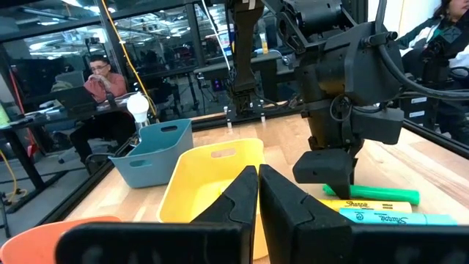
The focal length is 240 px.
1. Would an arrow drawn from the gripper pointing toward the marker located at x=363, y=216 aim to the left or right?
right
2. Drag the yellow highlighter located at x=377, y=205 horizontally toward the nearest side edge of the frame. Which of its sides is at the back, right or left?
left
